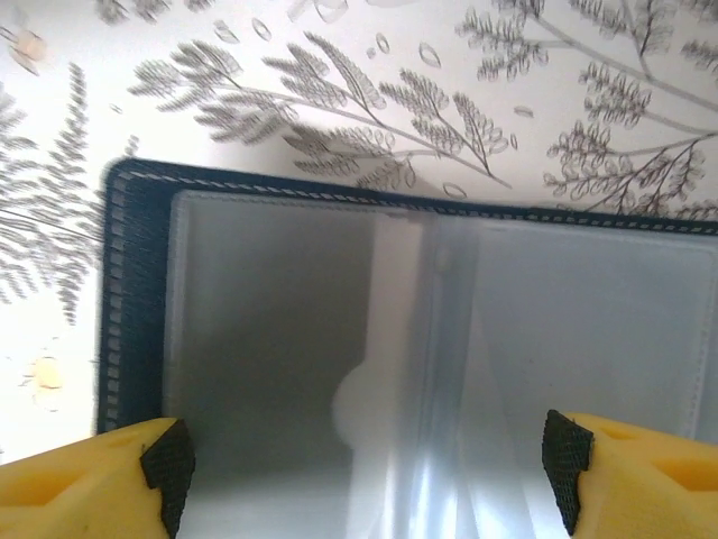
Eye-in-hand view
**Question:** Are my fingertips within 9 cm of the navy card holder seen at (337, 303)? Answer yes or no.
**Answer:** yes

